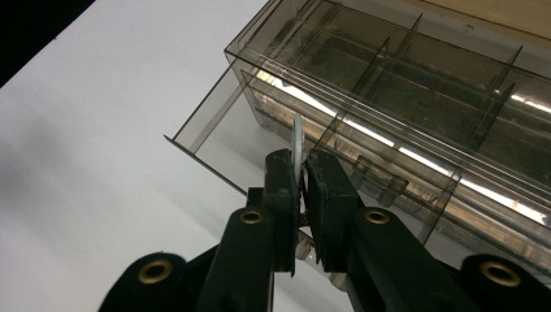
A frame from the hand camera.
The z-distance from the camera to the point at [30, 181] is 29 cm.
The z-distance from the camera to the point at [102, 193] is 27 cm.
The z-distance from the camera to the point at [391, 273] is 5 cm.
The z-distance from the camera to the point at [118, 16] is 37 cm.
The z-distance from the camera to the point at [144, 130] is 29 cm.
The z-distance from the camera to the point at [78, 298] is 24 cm.
